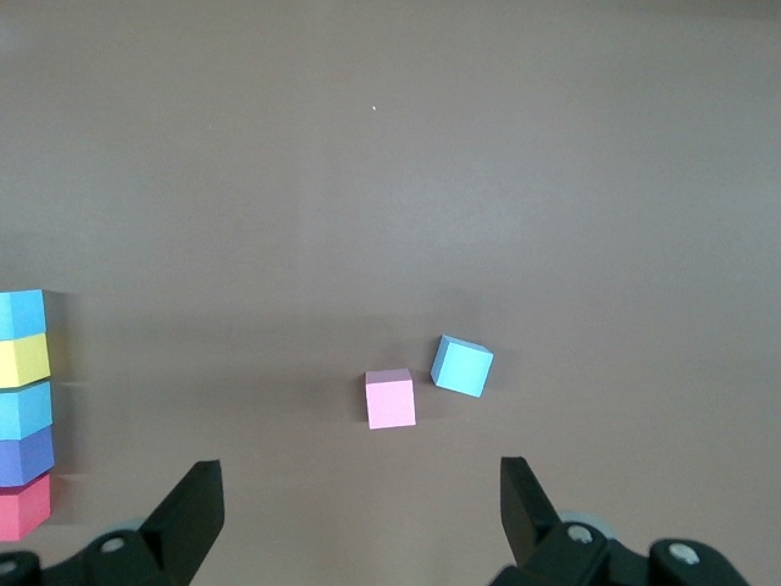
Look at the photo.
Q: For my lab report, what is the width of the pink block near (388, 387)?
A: Approx. 5.8 cm
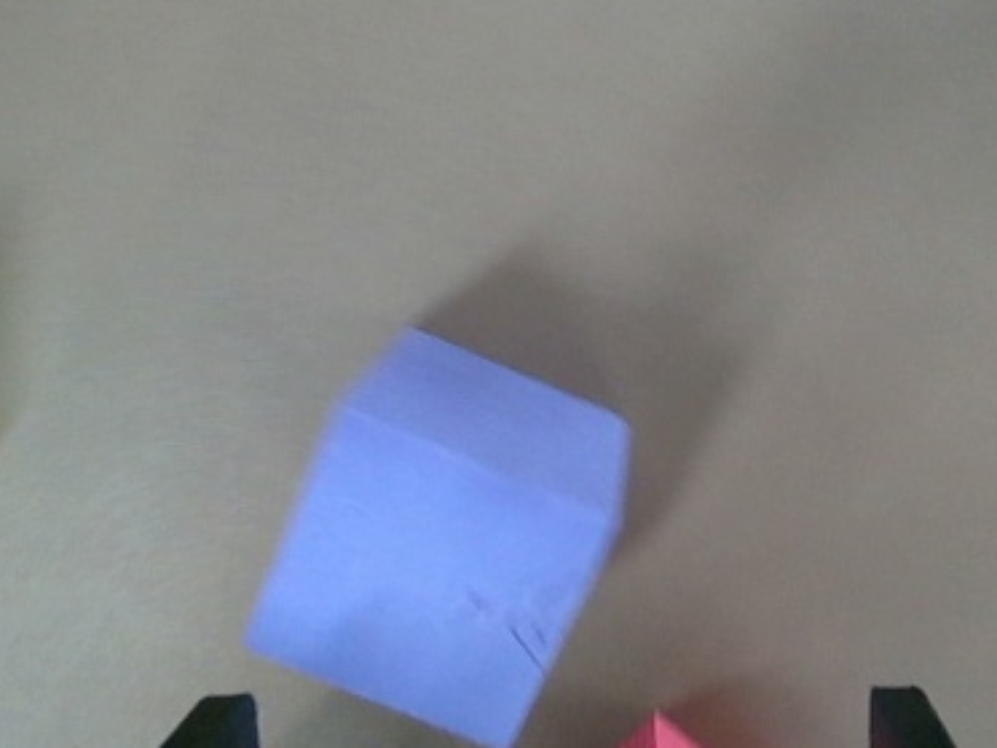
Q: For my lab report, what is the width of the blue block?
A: Approx. 6.1 cm
